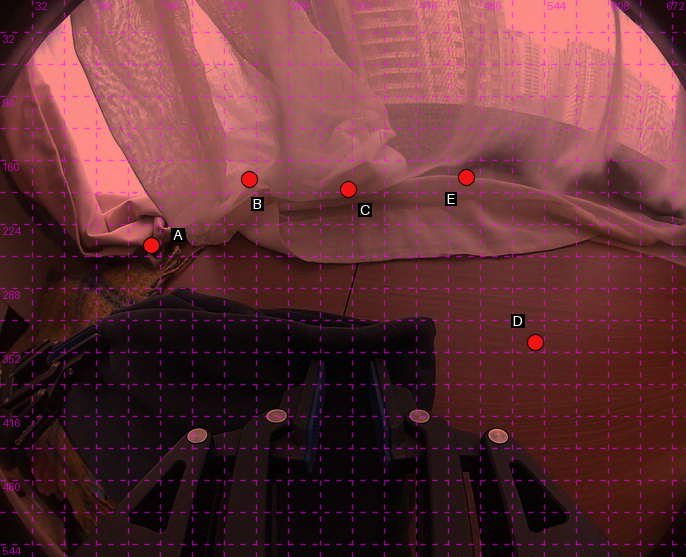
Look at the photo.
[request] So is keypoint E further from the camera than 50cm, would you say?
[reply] No
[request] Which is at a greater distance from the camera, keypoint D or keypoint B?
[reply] keypoint B
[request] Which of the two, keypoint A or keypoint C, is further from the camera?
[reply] keypoint A
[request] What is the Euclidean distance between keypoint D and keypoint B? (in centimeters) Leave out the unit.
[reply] 38.8
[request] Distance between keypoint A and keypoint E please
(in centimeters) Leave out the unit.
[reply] 49.7
